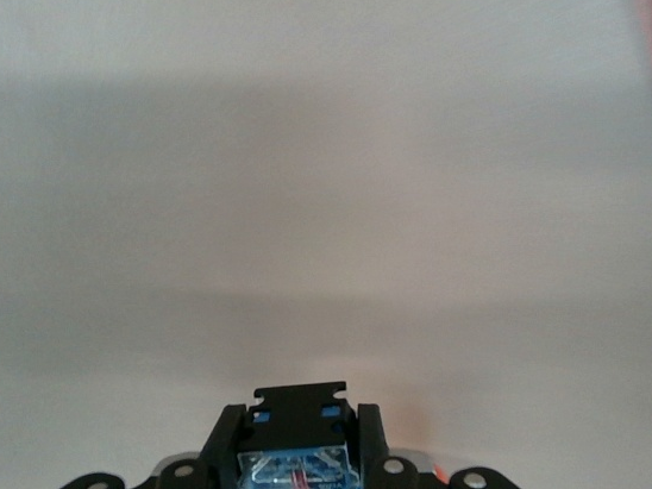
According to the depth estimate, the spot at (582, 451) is 245 millimeters from the camera.
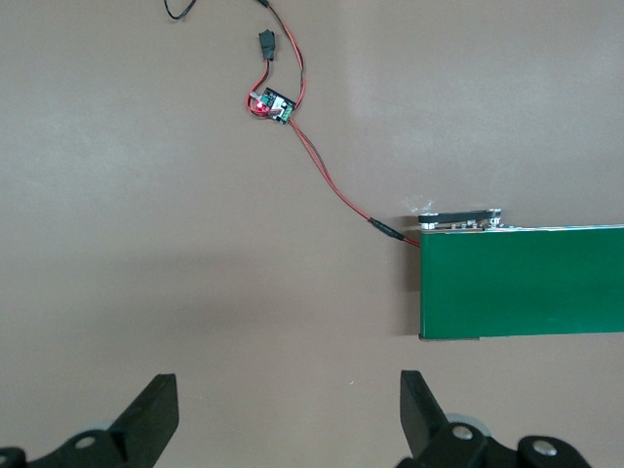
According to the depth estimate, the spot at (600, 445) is 616 millimeters from the camera.
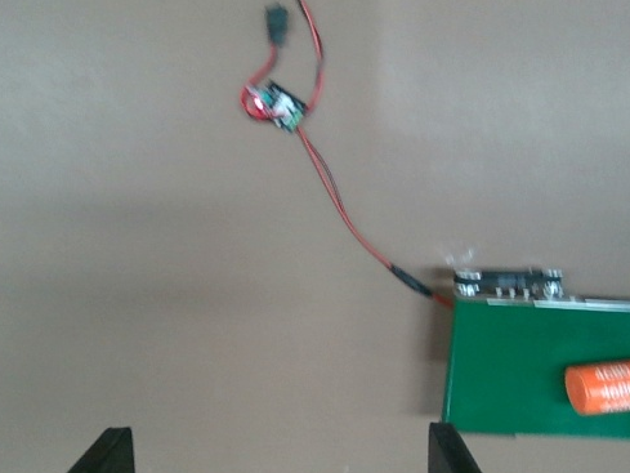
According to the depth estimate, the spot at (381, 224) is 570 millimeters from the camera.
